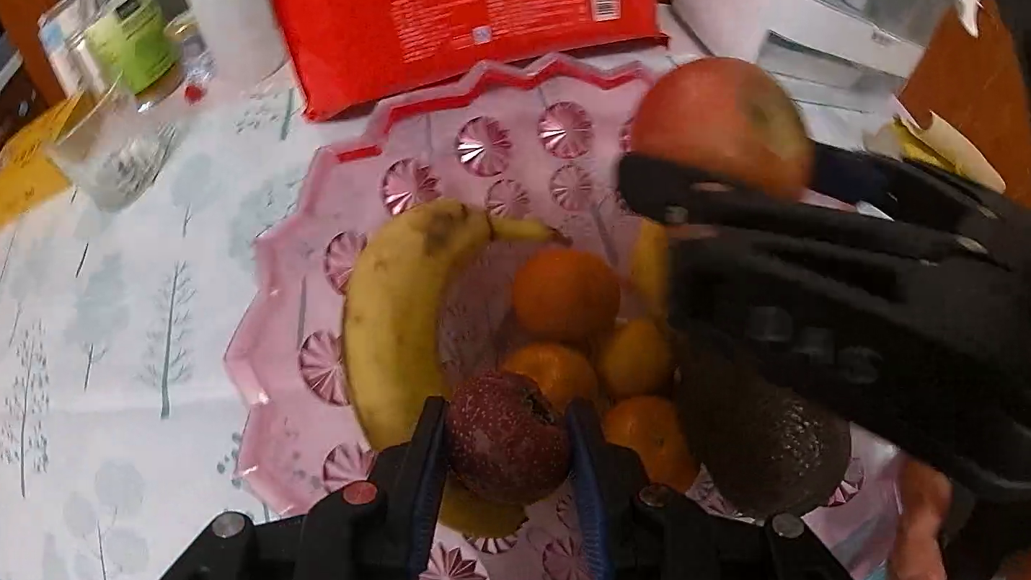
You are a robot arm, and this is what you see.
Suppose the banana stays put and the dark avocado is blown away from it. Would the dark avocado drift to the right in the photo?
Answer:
yes
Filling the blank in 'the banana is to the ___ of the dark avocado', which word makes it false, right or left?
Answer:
right
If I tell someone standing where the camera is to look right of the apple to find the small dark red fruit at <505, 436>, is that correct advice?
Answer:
no
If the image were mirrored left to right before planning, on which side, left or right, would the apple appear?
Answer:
left
